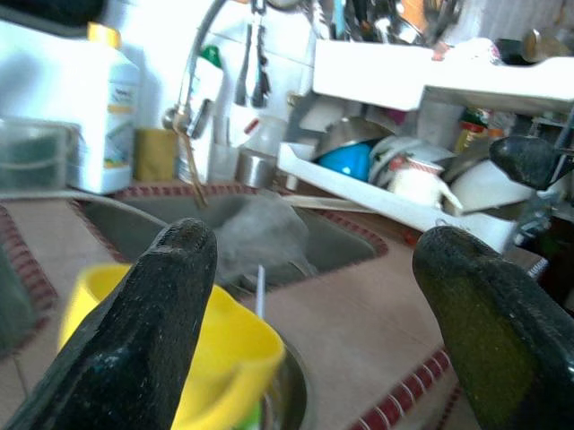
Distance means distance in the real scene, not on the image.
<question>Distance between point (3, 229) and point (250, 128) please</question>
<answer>roughly 46.8 cm</answer>
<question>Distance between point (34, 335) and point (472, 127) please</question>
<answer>roughly 92.5 cm</answer>
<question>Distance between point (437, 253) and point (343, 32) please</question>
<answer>roughly 66.6 cm</answer>
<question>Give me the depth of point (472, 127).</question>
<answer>roughly 86.8 cm</answer>
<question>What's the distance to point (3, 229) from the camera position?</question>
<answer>roughly 38.7 cm</answer>
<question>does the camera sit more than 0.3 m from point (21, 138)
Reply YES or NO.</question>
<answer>YES</answer>
